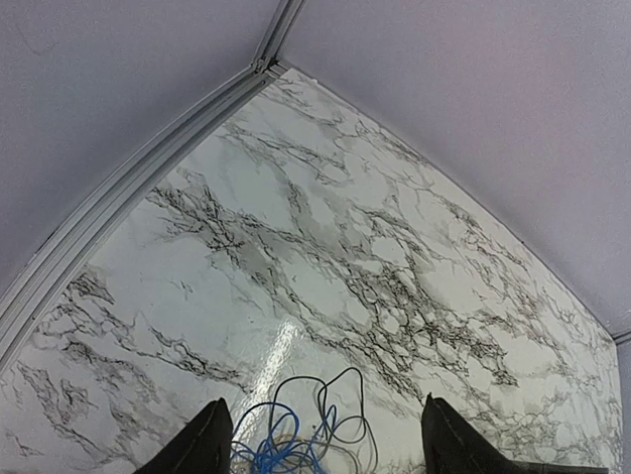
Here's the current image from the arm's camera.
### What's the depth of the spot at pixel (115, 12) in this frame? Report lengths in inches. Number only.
7.6

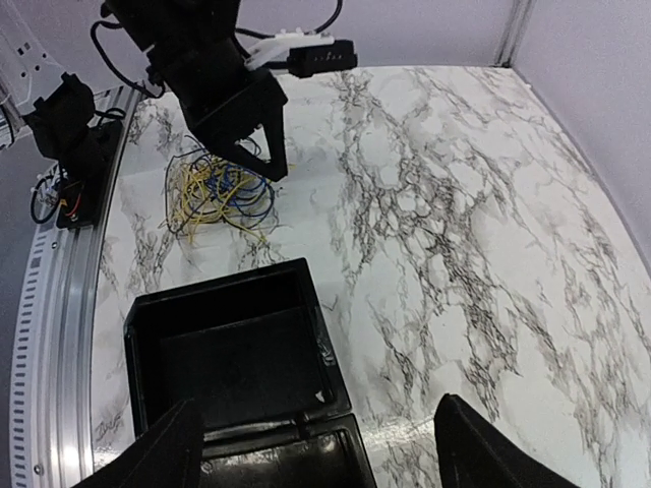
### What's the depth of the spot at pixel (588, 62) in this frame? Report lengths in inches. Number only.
15.7

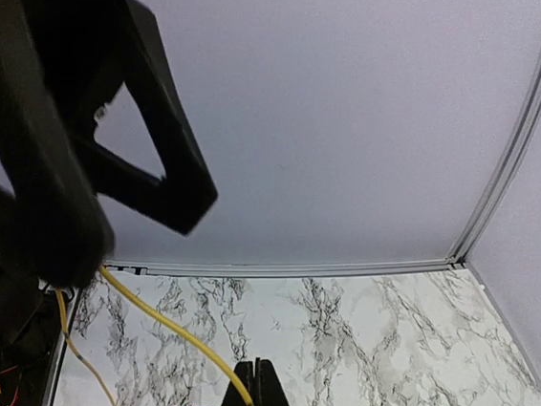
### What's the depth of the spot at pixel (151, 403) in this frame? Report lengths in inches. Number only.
12.1

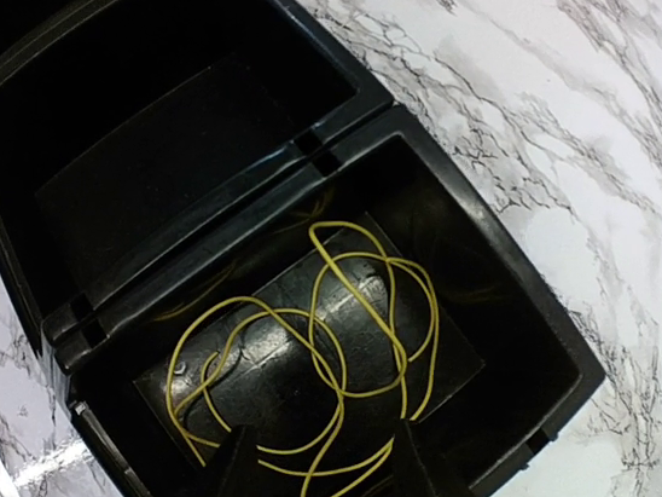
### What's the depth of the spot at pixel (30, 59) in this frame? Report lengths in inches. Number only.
5.1

